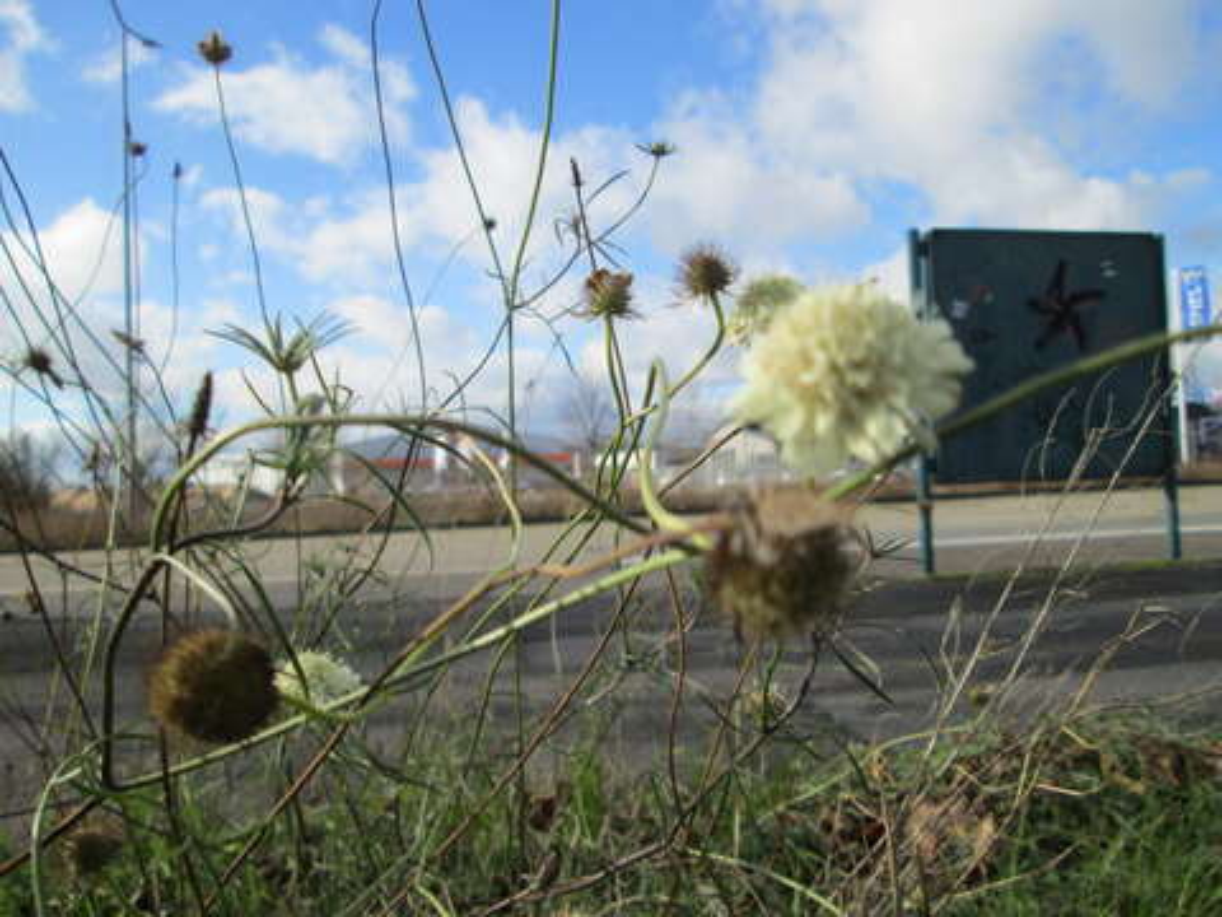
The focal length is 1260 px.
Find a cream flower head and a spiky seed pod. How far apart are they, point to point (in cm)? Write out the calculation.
Cream flower head: pixel (849, 378), depth ≈ 19.8 cm
Spiky seed pod: pixel (785, 564), depth ≈ 18.7 cm
Gap in the image plane ≈ 3.1 cm
Depth gap = 19.8 - 18.7 = 1.1 cm
Total distance = sqrt(gap in the image plane^2 + depth gap^2) = sqrt(3.1^2 + 1.1^2) = 3.3 cm
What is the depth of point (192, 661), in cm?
24.4
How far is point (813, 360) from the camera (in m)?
0.20
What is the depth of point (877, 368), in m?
0.20
